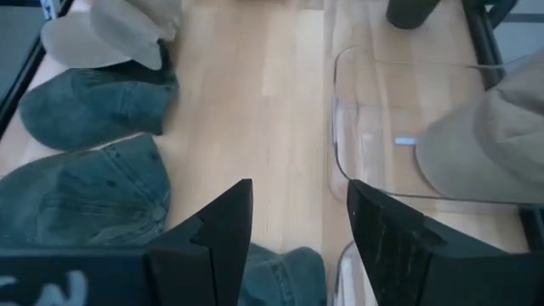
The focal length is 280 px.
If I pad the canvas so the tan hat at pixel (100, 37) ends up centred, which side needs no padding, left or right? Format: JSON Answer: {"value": "right"}
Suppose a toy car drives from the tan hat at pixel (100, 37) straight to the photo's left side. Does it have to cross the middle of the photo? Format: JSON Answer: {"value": "no"}
